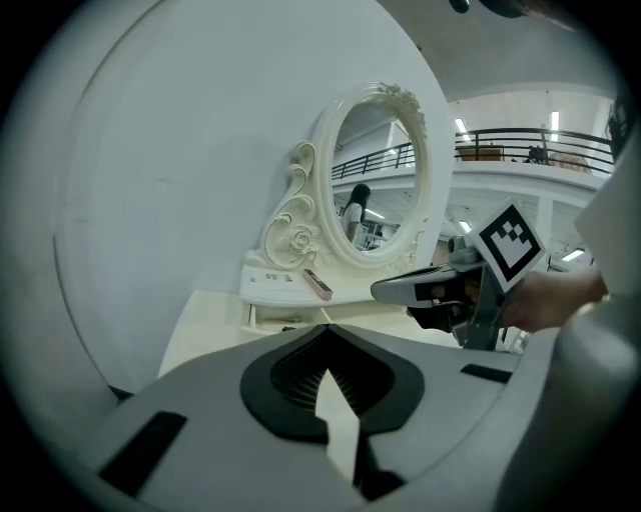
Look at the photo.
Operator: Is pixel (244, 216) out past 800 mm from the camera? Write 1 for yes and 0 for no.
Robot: 0
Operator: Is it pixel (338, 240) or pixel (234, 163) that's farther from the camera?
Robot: Pixel (338, 240).
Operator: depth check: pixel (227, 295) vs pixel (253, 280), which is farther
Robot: Pixel (227, 295).
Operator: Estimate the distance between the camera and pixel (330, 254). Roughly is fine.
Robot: 436 mm.
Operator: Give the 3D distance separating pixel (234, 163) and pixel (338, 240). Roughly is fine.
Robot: 330 mm.
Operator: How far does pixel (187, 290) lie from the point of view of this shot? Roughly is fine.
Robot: 315 mm.
